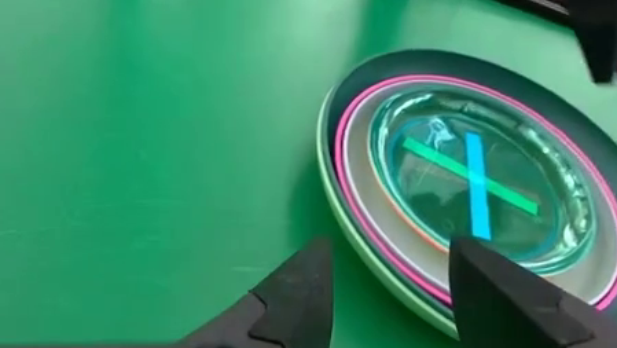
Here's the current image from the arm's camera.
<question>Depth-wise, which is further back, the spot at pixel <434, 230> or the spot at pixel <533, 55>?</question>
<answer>The spot at pixel <533, 55>.</answer>
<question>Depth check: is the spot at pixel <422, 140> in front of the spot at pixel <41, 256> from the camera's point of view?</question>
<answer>No.</answer>
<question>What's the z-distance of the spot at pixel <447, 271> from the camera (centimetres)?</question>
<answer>22.0 cm.</answer>
